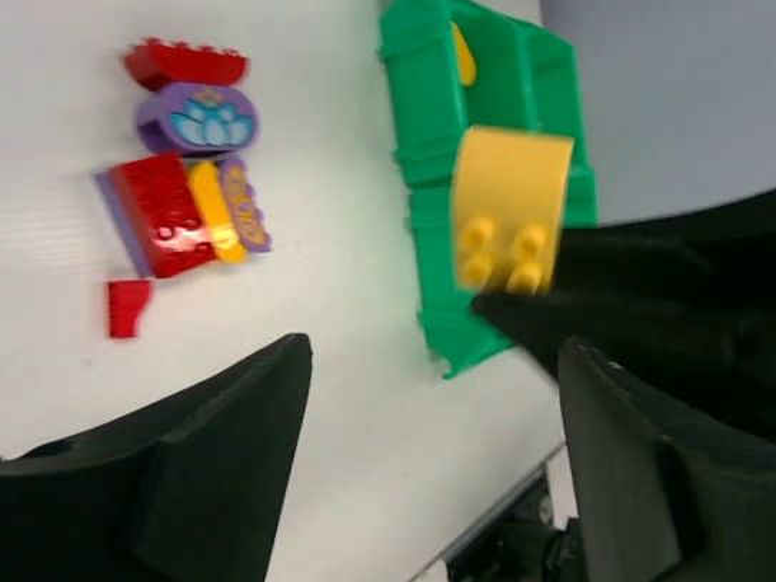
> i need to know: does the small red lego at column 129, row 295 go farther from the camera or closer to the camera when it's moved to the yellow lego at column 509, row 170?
Closer
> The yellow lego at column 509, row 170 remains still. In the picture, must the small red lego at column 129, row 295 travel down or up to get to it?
Up
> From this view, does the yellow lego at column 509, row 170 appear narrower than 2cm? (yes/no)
No
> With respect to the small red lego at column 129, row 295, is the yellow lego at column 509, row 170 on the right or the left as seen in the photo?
Right
